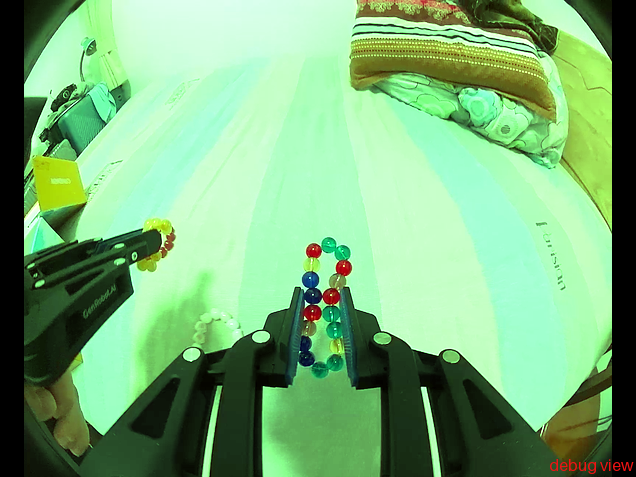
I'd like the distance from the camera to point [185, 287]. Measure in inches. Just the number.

8.8

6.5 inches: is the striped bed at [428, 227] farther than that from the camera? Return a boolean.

true

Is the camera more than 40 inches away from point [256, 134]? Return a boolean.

false

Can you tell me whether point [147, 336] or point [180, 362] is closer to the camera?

point [180, 362]

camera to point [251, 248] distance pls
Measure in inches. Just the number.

10.1

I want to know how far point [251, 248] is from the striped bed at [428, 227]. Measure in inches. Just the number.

9.0

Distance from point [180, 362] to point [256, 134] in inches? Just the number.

18.4

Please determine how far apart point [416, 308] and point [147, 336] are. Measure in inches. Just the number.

12.0

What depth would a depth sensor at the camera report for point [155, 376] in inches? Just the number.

6.2

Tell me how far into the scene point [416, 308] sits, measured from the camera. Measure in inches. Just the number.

8.6

